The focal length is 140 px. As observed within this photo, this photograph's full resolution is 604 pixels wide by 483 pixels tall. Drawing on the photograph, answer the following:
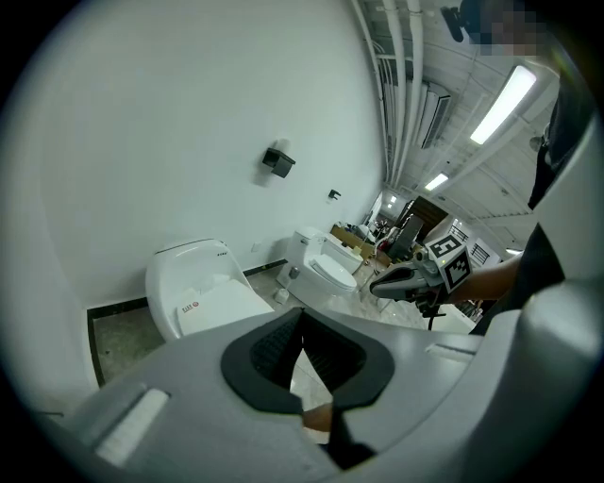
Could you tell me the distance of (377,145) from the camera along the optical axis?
2186 mm

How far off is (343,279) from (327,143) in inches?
49.95

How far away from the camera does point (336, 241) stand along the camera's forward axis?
2.15 metres

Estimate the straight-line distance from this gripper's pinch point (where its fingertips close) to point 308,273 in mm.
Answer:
1188

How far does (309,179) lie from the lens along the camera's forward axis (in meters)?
1.28

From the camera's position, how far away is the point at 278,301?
1.25 m

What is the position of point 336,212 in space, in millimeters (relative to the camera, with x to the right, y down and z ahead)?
(606, -454, 2355)

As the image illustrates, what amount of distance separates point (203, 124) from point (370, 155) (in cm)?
257.9

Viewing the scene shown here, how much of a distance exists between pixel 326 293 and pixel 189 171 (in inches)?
52.90

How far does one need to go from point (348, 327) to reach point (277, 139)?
100.3cm

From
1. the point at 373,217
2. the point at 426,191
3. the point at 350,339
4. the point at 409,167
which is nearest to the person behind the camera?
the point at 350,339

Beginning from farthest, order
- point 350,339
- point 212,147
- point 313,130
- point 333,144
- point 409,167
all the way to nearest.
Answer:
point 409,167 > point 333,144 > point 313,130 > point 212,147 > point 350,339

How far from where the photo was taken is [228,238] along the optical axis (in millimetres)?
938

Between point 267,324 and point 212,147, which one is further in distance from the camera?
point 212,147

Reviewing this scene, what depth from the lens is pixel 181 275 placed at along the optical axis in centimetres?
44.1

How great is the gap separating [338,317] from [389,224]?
6529 millimetres

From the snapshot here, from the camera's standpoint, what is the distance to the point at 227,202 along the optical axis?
787 mm

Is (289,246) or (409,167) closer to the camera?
(289,246)

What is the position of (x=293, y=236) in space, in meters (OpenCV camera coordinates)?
(-0.063, -0.028, 1.302)

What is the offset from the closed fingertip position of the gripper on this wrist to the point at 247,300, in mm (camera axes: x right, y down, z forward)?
(-253, 230, 497)

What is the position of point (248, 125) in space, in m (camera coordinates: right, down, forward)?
(-0.273, -0.597, 0.606)

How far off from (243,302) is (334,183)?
1.66 m

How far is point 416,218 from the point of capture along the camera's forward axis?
4.11 meters

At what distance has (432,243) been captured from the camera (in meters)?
0.24

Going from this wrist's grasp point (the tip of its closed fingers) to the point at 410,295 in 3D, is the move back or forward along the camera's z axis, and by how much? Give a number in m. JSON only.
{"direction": "forward", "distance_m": 0.116}

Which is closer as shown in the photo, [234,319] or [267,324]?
[267,324]

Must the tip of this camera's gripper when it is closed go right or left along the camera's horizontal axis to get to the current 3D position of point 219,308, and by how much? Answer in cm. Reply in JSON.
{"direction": "left", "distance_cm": 33.4}
